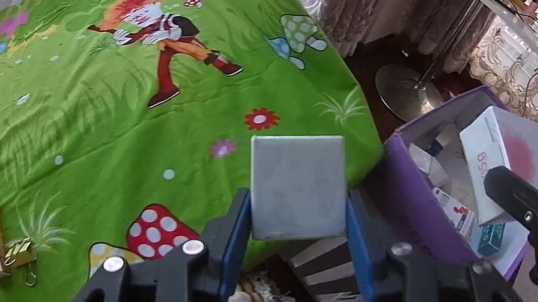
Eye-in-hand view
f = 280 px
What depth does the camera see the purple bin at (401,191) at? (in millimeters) 310 mm
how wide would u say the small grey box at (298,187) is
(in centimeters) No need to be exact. 4 cm
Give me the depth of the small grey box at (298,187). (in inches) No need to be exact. 4 in
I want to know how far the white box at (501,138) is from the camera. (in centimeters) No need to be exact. 13 cm
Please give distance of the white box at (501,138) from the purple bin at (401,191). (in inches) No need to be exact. 8 in
